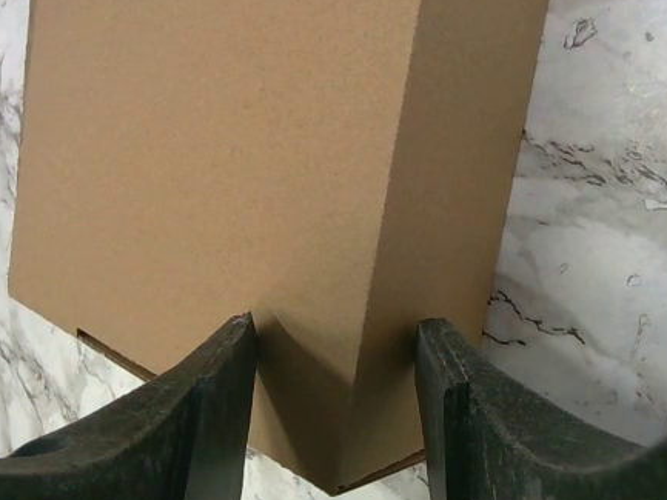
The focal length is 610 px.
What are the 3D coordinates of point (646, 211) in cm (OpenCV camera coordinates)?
(7.9, -1.0, 14.9)

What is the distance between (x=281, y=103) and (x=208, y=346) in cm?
6.1

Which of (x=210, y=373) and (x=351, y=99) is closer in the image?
(x=210, y=373)

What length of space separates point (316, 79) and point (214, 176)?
0.135ft

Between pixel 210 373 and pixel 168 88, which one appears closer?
pixel 210 373

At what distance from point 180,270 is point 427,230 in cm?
7.2

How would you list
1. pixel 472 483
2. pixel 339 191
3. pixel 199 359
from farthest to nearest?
pixel 339 191, pixel 199 359, pixel 472 483

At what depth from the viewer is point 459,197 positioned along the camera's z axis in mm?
150

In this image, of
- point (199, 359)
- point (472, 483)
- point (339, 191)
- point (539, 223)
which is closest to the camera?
point (472, 483)

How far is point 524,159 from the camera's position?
0.171 meters

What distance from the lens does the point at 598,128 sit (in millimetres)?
157

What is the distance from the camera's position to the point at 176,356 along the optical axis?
0.570 feet

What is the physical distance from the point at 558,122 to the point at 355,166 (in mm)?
68

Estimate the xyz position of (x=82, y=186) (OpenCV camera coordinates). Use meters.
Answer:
(-0.085, -0.021, 0.210)

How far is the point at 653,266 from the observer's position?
5.81 inches

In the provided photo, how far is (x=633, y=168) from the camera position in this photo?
0.151 metres

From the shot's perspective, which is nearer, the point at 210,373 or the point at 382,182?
the point at 210,373

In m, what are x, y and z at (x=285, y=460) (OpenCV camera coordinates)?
(-0.011, 0.050, 0.145)

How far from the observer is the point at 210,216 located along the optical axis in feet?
0.539

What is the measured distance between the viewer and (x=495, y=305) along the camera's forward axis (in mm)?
177

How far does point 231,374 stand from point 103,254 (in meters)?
0.101

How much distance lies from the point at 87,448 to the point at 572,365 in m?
0.129

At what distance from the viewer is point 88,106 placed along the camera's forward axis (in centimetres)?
20.8
